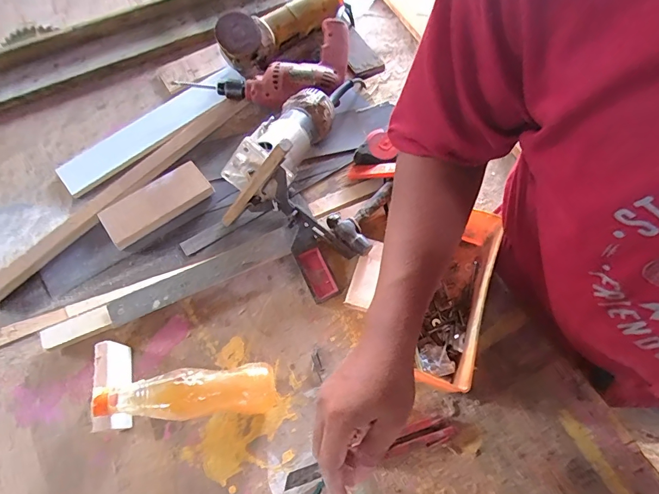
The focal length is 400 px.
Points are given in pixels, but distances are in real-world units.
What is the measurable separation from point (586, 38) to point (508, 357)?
0.435 meters

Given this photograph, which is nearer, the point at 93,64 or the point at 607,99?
the point at 607,99

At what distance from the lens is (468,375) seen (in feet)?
1.525

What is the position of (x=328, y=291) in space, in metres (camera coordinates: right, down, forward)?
(-0.002, 0.064, 0.582)

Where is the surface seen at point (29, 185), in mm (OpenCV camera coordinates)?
(-505, -104, 678)

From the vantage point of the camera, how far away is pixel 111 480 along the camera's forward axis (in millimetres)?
490

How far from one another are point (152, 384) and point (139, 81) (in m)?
0.580

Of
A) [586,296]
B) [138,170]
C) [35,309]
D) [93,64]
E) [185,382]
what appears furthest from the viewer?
[93,64]

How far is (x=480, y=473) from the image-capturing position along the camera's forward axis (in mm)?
488

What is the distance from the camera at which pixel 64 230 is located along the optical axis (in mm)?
616

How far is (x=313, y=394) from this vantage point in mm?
530

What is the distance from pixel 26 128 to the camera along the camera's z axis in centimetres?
73.3

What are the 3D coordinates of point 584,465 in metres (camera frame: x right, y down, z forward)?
(0.310, 0.265, 0.490)

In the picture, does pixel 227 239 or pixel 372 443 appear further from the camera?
pixel 227 239

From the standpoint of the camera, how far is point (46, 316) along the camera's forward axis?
0.568 meters

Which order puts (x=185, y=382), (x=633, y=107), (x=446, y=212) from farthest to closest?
1. (x=185, y=382)
2. (x=446, y=212)
3. (x=633, y=107)

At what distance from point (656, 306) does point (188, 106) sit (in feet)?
2.369

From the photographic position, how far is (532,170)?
32.8cm

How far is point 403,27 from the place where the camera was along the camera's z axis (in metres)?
1.919

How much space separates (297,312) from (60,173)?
463 mm

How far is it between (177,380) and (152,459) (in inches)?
4.67

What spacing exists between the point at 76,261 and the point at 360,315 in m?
0.428

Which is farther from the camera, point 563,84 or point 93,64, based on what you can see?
point 93,64
